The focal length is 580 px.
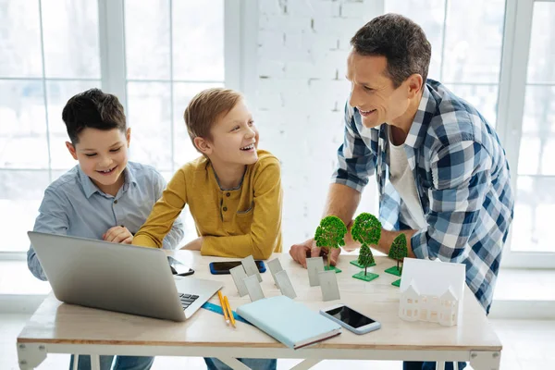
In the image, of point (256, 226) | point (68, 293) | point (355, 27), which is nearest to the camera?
point (68, 293)

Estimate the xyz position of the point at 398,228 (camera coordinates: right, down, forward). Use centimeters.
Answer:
(44, 16, 211)

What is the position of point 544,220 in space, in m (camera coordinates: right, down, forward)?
(1.58, 0.21, 3.42)

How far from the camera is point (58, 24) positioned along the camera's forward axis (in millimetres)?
3092

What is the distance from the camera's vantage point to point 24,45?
3.12 meters

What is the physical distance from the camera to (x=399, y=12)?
3.11 meters

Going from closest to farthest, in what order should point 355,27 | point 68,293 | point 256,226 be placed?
point 68,293
point 256,226
point 355,27

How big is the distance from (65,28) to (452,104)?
224cm

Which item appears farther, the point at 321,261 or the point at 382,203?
the point at 382,203

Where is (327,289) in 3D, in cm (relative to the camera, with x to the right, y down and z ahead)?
(14, 28, 157)

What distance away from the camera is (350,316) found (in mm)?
1471

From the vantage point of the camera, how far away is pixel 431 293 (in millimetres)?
1442

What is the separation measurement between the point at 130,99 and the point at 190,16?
555 mm

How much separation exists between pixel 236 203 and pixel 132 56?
4.93 ft

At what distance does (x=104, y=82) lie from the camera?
3113 mm

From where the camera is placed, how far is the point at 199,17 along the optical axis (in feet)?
10.1

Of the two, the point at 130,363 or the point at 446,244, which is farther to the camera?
the point at 130,363

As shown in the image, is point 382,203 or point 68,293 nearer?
point 68,293

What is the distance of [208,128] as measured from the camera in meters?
1.97

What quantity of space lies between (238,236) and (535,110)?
85.7 inches

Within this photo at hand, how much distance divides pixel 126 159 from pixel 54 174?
1498 mm

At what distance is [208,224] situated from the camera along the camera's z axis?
1978 millimetres

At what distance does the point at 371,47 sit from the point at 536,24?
195 centimetres
